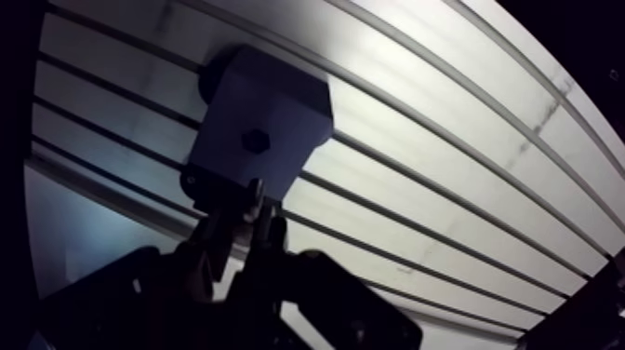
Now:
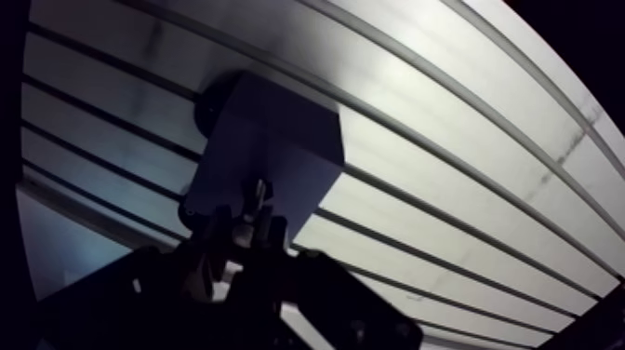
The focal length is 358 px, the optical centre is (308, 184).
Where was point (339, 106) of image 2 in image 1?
[328, 76]
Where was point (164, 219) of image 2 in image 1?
[166, 189]
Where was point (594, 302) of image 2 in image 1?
[584, 281]
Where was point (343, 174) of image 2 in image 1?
[331, 140]
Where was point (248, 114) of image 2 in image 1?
[249, 73]
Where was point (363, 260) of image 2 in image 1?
[354, 229]
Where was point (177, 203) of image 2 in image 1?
[179, 172]
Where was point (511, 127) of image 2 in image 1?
[487, 98]
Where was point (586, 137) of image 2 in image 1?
[560, 107]
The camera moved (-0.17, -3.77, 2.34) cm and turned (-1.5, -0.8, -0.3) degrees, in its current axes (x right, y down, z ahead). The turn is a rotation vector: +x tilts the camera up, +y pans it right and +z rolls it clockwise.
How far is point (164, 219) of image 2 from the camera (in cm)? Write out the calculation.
Match in image 1: (166, 189)
Lens distortion: too large to triangulate
Depth by eye ~ 32.1 cm
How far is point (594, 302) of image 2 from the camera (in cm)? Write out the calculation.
Match in image 1: (584, 281)
Lens distortion: too large to triangulate
Depth by eye ~ 41.0 cm
